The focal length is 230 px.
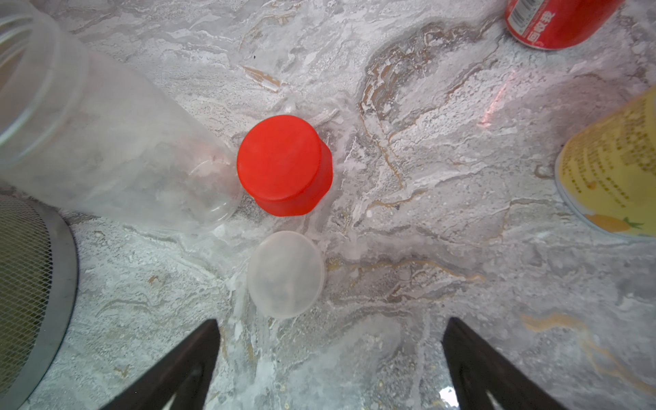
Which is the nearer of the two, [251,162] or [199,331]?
[199,331]

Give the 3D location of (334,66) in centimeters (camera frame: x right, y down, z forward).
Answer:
(0.6, -11.7, 21.5)

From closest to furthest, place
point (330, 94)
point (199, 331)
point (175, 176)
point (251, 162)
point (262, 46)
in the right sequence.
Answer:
point (199, 331), point (175, 176), point (251, 162), point (330, 94), point (262, 46)

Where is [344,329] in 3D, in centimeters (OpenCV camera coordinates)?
(1.1, 8.2, 15.7)

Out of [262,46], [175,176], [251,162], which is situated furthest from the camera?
[262,46]

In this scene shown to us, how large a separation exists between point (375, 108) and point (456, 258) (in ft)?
0.413

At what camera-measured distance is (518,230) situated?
0.509ft

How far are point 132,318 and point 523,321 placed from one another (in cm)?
28.2

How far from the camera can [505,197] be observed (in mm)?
162

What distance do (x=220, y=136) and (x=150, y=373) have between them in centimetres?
18.9

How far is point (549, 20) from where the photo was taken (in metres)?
0.162

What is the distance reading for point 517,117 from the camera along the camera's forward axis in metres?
0.175

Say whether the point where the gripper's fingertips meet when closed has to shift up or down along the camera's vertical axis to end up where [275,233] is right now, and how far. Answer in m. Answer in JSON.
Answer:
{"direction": "up", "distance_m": 0.029}

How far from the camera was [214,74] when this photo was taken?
0.237 m

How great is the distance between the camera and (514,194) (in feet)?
0.529

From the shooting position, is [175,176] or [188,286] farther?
[188,286]

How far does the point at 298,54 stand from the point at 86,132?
0.609ft

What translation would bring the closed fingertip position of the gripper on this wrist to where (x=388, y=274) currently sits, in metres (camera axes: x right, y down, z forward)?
(0.042, -0.003, 0.066)

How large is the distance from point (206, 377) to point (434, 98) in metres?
0.219

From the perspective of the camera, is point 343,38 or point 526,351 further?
point 343,38

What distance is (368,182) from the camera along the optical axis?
0.181 m

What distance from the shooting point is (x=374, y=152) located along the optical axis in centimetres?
18.6

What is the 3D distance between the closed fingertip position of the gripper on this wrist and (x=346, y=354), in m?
0.074

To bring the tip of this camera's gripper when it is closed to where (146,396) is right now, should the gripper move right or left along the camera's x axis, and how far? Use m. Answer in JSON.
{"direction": "left", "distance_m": 0.048}

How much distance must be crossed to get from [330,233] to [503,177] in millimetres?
130

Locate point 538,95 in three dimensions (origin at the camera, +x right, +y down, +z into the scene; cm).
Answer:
(16.1, -7.5, 17.6)

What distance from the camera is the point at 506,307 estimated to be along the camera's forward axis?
0.145 meters
